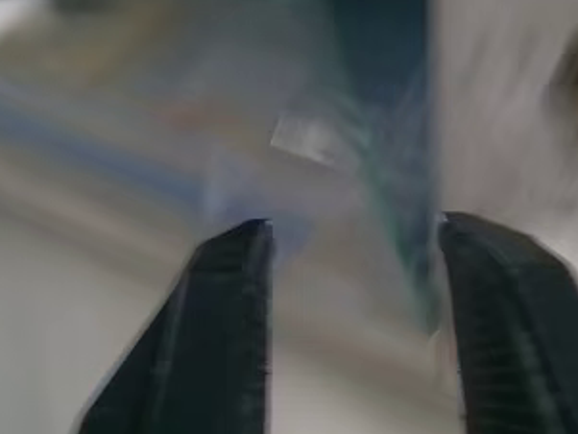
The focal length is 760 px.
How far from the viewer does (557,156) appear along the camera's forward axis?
13.7cm

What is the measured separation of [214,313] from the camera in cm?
7.4

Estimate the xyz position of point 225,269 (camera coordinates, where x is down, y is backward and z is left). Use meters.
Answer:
(0.005, -0.081, 0.007)

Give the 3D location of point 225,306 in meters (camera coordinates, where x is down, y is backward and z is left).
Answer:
(0.009, -0.075, 0.006)

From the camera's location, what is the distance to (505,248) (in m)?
0.081

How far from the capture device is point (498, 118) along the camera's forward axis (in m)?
0.140

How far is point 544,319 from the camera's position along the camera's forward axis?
0.227 ft

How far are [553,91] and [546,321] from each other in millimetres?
72

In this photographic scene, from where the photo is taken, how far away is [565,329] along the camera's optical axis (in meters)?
0.068

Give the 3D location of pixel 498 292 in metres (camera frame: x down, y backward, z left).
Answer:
(0.007, -0.075, -0.021)

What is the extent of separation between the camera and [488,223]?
0.098m

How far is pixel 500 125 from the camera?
141mm

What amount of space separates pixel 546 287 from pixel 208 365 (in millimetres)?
33

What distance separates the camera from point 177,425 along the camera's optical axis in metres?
0.064
